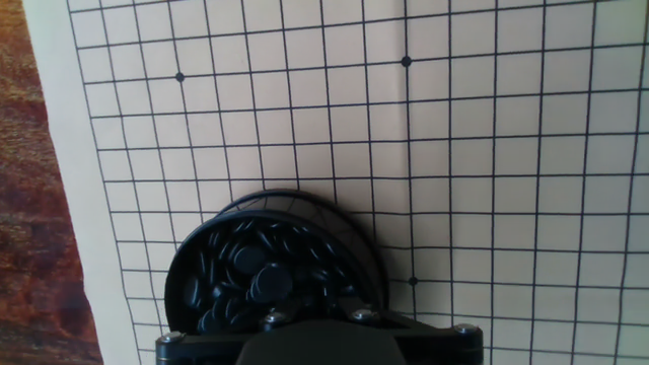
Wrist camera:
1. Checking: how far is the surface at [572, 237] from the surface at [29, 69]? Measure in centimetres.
About 36.4 centimetres.
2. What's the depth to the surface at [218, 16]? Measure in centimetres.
About 27.6 centimetres.
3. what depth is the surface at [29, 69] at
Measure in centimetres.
About 31.4 centimetres.
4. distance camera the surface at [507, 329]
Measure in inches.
About 11.3 inches.
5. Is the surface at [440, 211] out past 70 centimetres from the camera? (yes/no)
No.
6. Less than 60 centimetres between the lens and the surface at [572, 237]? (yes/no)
Yes.
